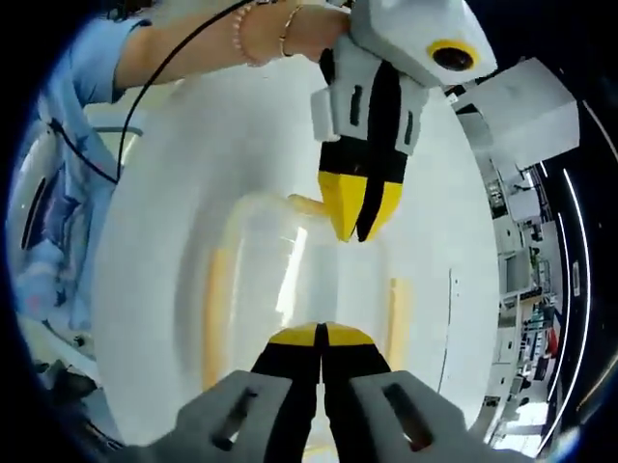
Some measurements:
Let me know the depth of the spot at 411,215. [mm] About 338 millimeters
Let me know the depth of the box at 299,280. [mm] About 209 millimeters
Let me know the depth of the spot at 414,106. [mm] About 115 millimeters
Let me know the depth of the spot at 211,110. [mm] About 194 millimeters
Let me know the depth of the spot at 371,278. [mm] About 259 millimeters
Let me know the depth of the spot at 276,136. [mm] About 233 millimeters
